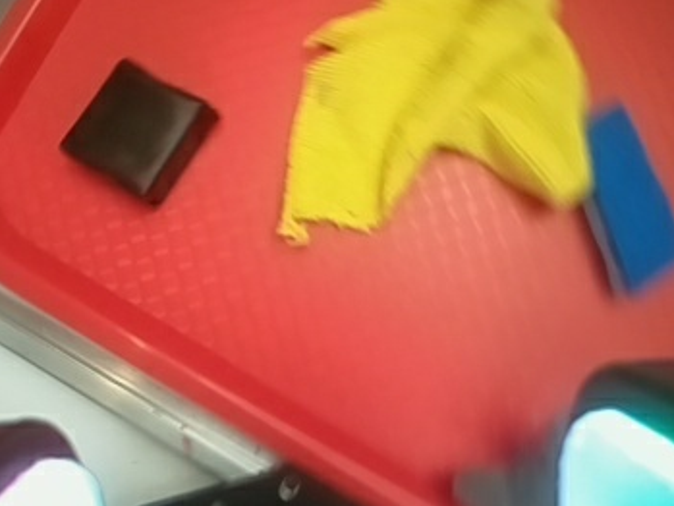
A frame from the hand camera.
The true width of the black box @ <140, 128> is 4.3 centimeters.
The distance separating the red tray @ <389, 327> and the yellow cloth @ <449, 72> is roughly 10.2 centimeters.
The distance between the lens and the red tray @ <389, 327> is 25.2 centimeters.
